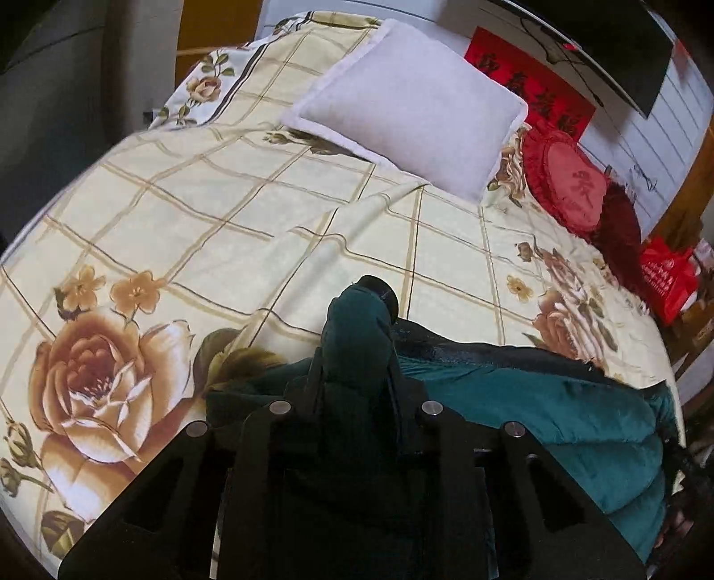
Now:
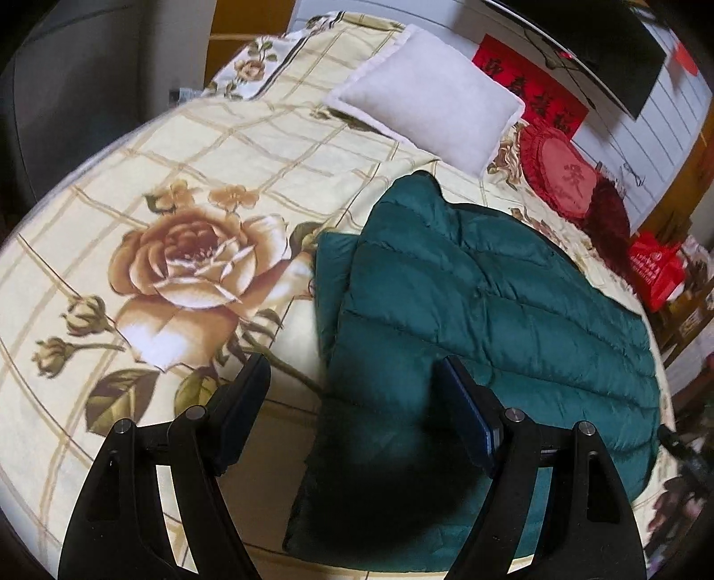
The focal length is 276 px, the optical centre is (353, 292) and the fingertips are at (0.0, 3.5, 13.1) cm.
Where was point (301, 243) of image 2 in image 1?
[208, 370]
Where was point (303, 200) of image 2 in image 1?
[219, 291]
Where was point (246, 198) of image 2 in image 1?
[145, 299]
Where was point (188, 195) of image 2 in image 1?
[91, 291]
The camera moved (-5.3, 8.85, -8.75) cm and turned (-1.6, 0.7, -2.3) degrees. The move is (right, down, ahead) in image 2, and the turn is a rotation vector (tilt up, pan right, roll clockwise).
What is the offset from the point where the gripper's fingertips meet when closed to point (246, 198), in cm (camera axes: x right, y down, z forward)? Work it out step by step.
Same point in image 1: (145, 299)
Lens distortion: too large to triangulate
Estimated depth ≈ 26.2 cm
Right of the camera ≈ -11.2 cm
Down from the camera ≈ -9.9 cm
Offset = (right, down, depth) - fingertips = (-11.2, -9.9, 26.2) - (0.0, 3.5, 13.1) = (-11.2, -13.4, 13.1) cm
Would the fingertips close on that exact spot? no
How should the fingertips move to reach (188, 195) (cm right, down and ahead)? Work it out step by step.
Same point in image 1: (91, 291)
Lens distortion: too large to triangulate
Estimated depth ≈ 24.2 cm
Right of the camera ≈ -17.4 cm
Down from the camera ≈ -10.3 cm
Offset = (right, down, depth) - fingertips = (-17.4, -10.3, 24.2) - (0.0, 3.5, 13.1) = (-17.4, -13.8, 11.1) cm
Would the fingertips close on that exact spot? no
